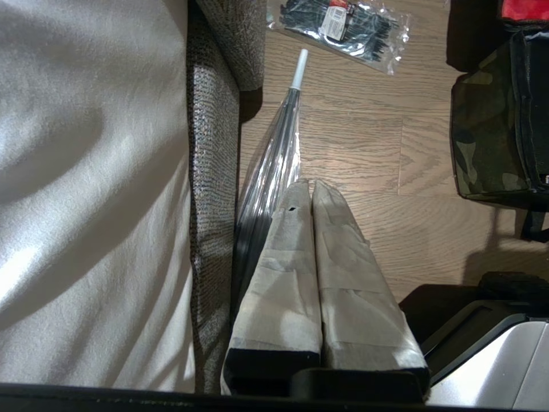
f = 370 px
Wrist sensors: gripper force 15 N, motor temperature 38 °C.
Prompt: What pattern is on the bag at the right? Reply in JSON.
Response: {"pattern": "camouflage"}

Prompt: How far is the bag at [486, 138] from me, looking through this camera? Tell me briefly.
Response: Close to 52.6 cm.

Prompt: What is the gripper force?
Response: The gripper force is 15 N.

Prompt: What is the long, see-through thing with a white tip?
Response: It is a folded clear umbrella.

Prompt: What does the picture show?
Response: A gripper with two tape-wrapped fingers points down at a wooden floor beside a bed or sofa, with a clear folded umbrella, a plastic packet and a camouflage bag nearby.

